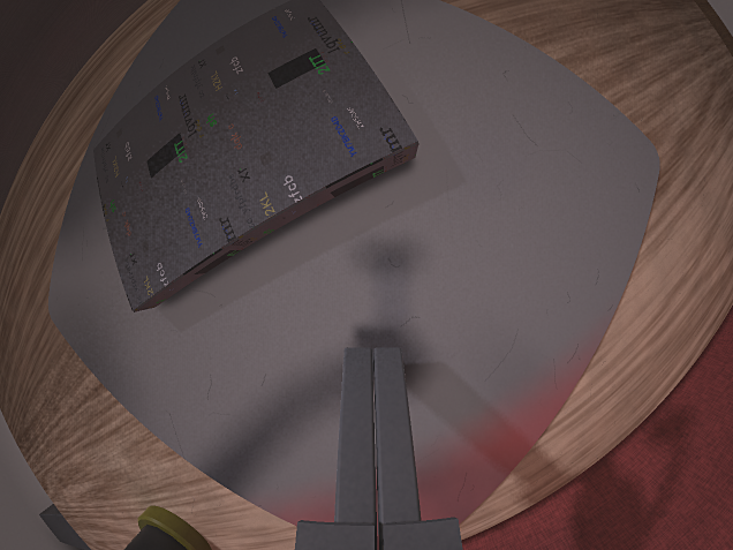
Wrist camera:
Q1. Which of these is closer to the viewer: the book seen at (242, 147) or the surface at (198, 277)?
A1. The book seen at (242, 147).

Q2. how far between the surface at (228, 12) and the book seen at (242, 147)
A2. 0.152 metres.

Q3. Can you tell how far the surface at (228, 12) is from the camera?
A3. 0.157 metres.

